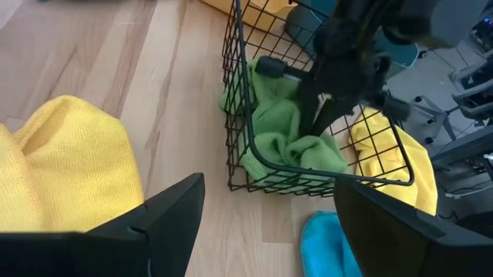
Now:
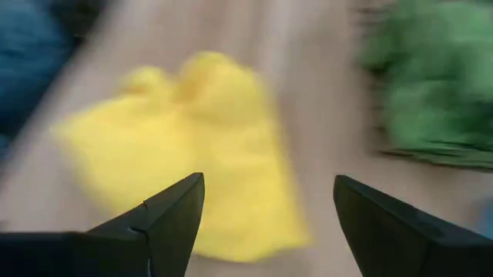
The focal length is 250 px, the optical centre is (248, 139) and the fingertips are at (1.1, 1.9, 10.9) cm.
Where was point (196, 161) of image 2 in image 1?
[46, 215]
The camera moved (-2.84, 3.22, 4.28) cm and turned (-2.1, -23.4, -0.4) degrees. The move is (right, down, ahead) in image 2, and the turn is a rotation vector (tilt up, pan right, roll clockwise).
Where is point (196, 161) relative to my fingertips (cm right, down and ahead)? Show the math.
In image 1: (46, 215)
Lens distortion: small
Without the rotation = (46, 215) rotated by (2.1, 23.4, 0.4) degrees = (179, 191)
Shift in y = 191 - 161 = 30 px
Pixels from centre = 191 - 139 = 52 px
Depth = (focal length · move down - pixels from centre · move ahead) / shift = (250 · 3.22 - 52 · 4.28) / 30 = (805 - 222.56) / 30 = 582.44 / 30 = 19.4 cm
Right of the camera = (x - centre x) · depth / focal length = (196 - 248) · 19.4 / 250 = -4.0 cm
Down from the camera = (y - centre y) · depth / focal length = (161 - 139) · 19.4 / 250 = 1.7 cm
Offset = (right, down, depth) - fingertips = (-4.0, 1.7, 19.4) - (1.1, 1.9, 10.9) = (-5.1, -0.2, 8.5) cm
Between the fingers? no
